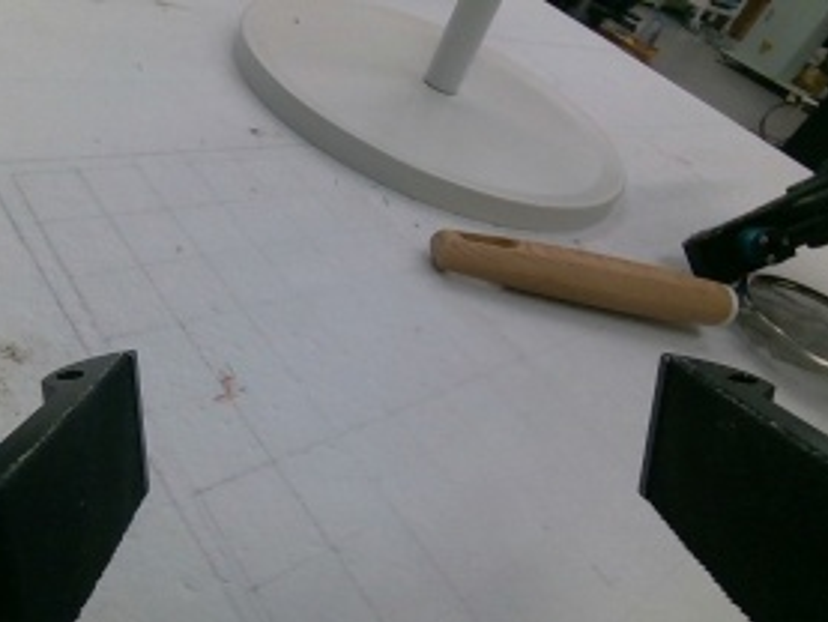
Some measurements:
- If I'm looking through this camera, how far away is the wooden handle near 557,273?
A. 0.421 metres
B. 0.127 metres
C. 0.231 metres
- C. 0.231 metres
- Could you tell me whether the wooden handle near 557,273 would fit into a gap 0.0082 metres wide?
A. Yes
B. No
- B. No
